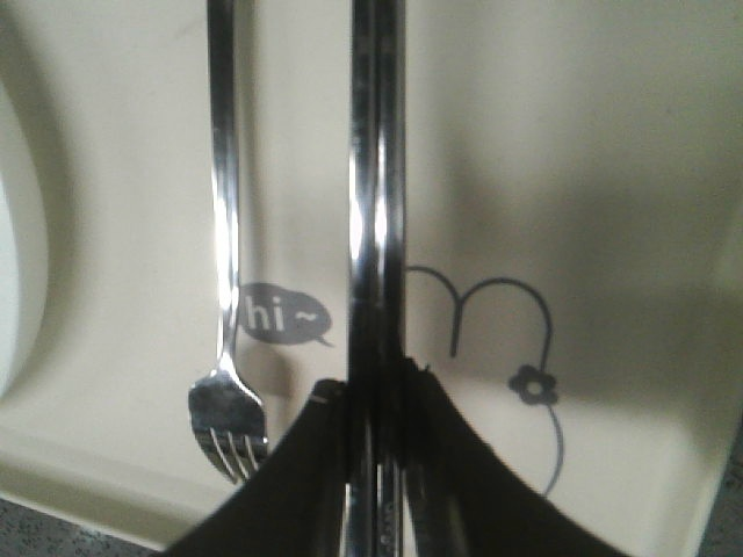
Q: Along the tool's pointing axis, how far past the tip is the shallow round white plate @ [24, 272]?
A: 0.054 metres.
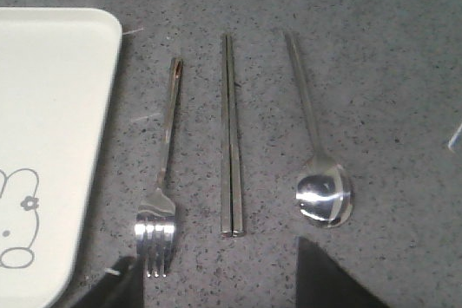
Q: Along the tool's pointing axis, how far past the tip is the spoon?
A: 0.162 metres.
